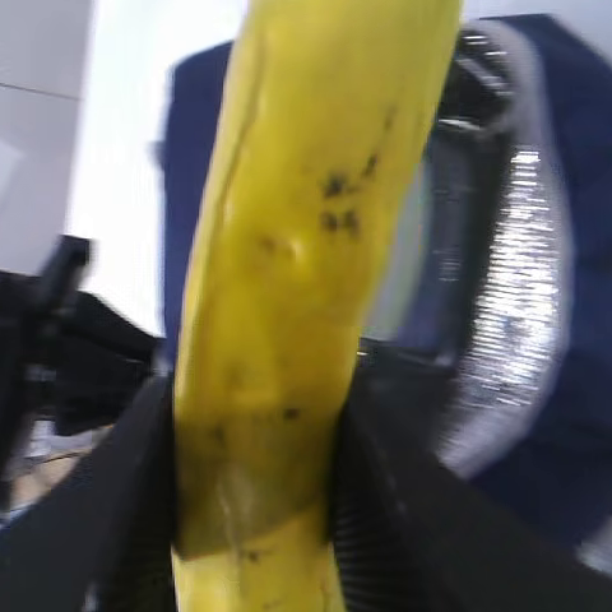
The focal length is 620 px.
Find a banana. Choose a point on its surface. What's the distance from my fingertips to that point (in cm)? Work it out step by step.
Where the fingertips would meet: at (251, 414), depth ≈ 12.1 cm
Banana: at (333, 89), depth ≈ 8.1 cm
Ahead = object depth - fingertip depth = 8.1 - 12.1 = -4.0 cm
Right of the fingertips ≈ 1.1 cm
Down from the fingertips ≈ -5.0 cm
Distance = √(ahead² + right² + down²) = √((-4.0)² + 1.1² + (-5.0)²) = 6.5 cm
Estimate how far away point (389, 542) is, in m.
0.072
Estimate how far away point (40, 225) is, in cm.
83.6
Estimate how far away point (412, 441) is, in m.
0.092
